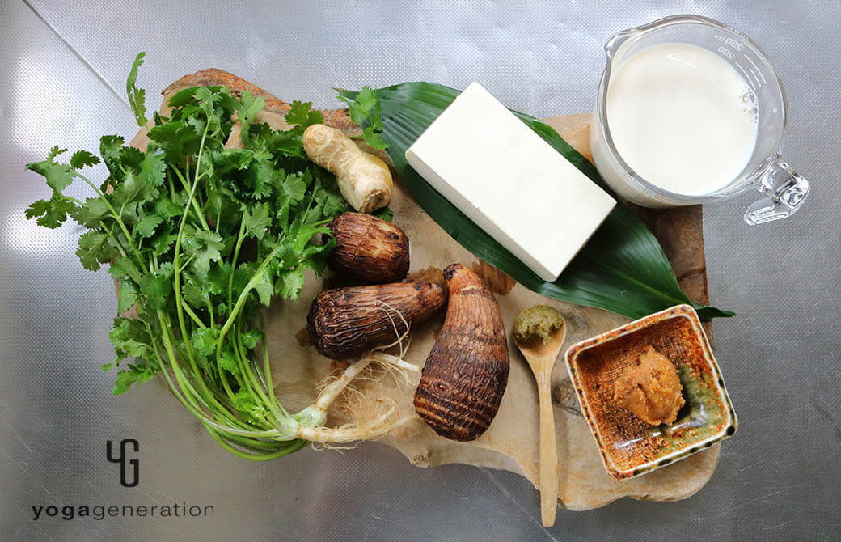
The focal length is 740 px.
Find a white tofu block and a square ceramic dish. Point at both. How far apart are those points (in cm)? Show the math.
White tofu block: at (510, 182), depth ≈ 47.3 cm
Square ceramic dish: at (628, 429), depth ≈ 48.1 cm
Gap in the image plane ≈ 17.8 cm
Depth gap = 48.1 − 47.3 = 0.8 cm
Straight-line distance = √(gap in the image plane² + depth gap²) = √(17.8² + 0.8²) = 17.8 cm
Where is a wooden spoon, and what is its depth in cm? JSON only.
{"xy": [547, 421], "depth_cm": 47.3}
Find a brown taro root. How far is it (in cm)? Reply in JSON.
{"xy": [465, 361], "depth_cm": 45.1}
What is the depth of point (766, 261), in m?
0.562
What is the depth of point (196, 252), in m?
0.443
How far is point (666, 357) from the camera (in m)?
0.481
